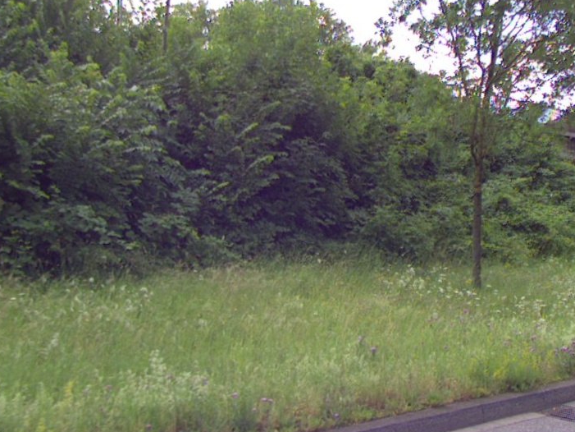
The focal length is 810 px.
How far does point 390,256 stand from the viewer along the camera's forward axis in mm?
16546

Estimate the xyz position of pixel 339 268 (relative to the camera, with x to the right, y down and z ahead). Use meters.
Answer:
(0.90, 0.89, 14.23)

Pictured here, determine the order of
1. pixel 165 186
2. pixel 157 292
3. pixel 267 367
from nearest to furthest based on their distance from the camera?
pixel 267 367 < pixel 157 292 < pixel 165 186

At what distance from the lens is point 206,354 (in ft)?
25.6

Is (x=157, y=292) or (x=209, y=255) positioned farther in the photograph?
(x=209, y=255)

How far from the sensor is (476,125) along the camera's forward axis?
13.2 m

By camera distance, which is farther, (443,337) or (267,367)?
(443,337)

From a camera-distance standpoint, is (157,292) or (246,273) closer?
(157,292)

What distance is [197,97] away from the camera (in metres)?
14.8

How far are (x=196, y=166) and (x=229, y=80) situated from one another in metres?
1.58

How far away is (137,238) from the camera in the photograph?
1223cm

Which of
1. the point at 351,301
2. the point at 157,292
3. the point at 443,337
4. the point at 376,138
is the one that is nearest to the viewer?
the point at 443,337

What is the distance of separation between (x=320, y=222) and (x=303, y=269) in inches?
153

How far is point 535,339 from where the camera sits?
8.70 metres

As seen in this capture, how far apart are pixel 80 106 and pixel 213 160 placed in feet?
8.30

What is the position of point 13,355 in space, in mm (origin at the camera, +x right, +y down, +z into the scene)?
(-2424, 1182, 7045)

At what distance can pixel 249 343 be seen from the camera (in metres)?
7.93

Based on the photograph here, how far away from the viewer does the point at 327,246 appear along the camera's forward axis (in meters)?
15.5

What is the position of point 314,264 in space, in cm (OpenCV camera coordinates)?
(47, 84, 1472)

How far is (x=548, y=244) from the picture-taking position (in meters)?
20.2

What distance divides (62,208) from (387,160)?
31.9ft

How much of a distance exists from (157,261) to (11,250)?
243 cm

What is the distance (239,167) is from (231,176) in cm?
67
